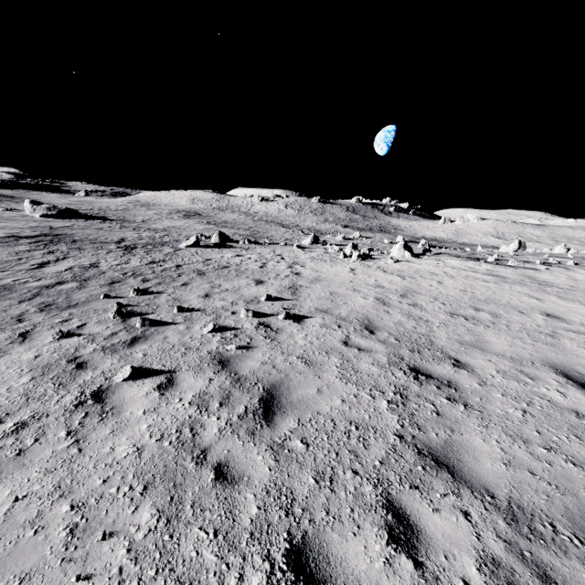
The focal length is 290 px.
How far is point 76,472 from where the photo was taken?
3459 mm

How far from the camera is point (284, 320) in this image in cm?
846

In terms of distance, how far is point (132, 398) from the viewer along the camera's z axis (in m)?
4.84

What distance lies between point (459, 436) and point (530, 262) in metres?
16.8

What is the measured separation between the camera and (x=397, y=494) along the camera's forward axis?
332cm

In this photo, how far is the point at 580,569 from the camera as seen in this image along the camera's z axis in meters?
2.65

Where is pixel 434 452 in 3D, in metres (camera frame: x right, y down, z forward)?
(1.90, 2.13, 3.91)

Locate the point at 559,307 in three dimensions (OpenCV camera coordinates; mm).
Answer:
(8541, 482, 9344)

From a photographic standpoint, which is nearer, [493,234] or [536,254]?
[536,254]

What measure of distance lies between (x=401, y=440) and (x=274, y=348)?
3331 mm

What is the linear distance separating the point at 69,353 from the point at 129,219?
53.0 m

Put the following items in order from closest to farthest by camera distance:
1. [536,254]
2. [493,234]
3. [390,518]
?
[390,518] < [536,254] < [493,234]

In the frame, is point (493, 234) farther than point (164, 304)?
Yes

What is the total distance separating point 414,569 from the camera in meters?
2.63

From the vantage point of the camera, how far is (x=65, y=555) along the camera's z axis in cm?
263

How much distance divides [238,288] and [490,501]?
1015 centimetres

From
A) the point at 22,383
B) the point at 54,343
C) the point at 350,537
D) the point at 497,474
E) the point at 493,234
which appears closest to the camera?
the point at 350,537

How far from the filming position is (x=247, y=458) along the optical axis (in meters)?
3.72

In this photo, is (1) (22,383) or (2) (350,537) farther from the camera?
(1) (22,383)

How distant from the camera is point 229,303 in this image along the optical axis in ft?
32.9

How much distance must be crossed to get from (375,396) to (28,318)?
372 inches

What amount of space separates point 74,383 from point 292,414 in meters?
3.95

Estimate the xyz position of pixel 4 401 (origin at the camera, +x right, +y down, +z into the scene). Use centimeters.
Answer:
(-461, 174, 467)
